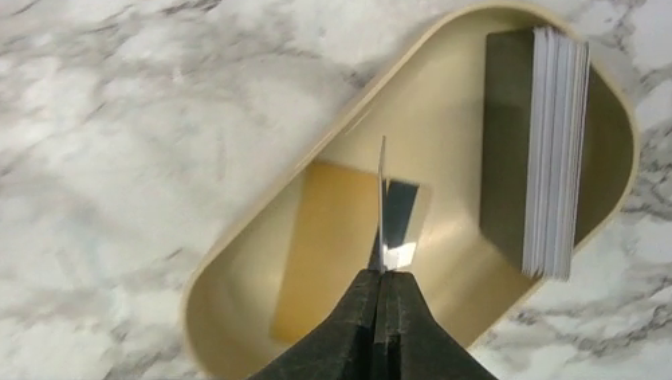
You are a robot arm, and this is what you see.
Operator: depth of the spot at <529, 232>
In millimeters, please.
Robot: 205 millimeters from the camera.
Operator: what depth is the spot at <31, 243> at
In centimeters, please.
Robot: It's 26.3 centimeters away.
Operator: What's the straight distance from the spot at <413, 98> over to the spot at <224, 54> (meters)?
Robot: 0.079 meters or so.
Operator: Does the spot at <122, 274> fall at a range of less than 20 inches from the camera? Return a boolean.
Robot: true
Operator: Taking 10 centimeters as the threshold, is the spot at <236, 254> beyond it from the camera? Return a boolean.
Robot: true
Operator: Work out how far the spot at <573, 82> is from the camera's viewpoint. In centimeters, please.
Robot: About 19.1 centimeters from the camera.
